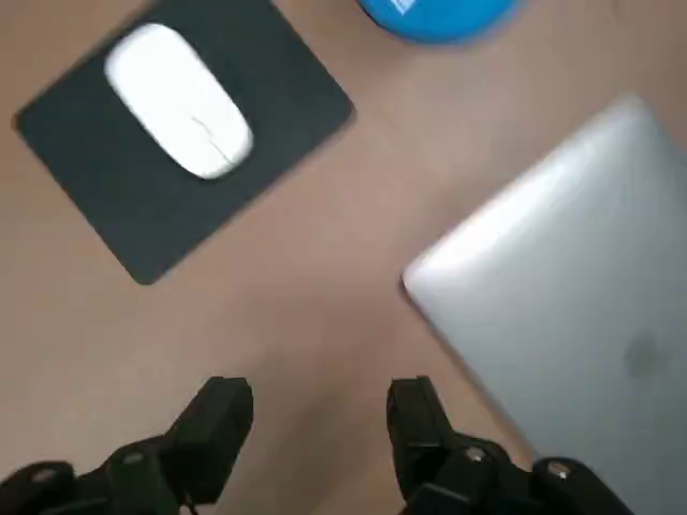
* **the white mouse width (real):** 61 mm
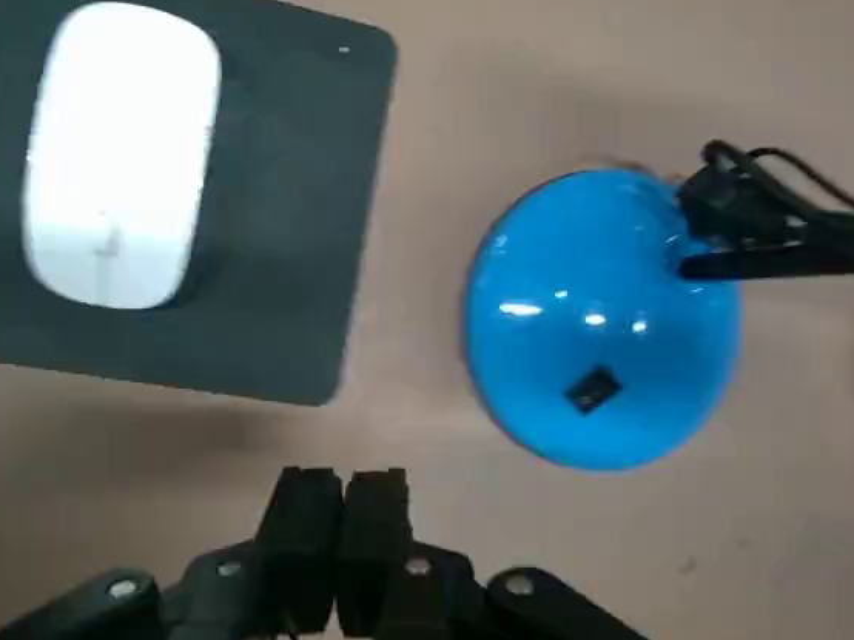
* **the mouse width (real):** 62 mm
